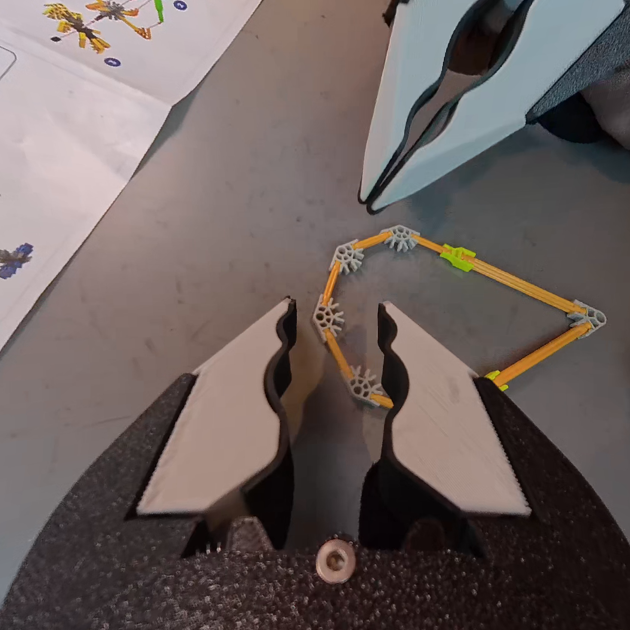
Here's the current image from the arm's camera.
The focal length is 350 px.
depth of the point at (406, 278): 18.4 cm
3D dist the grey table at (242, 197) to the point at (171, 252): 4.5 cm
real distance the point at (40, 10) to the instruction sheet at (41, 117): 6.4 cm
